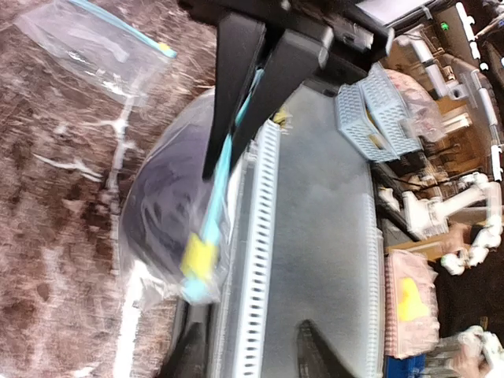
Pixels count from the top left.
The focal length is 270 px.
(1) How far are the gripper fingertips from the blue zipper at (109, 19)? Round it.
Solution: Distance is 40 cm.
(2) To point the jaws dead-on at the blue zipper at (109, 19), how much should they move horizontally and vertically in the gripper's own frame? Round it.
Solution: Shift 19 cm left and 19 cm up.
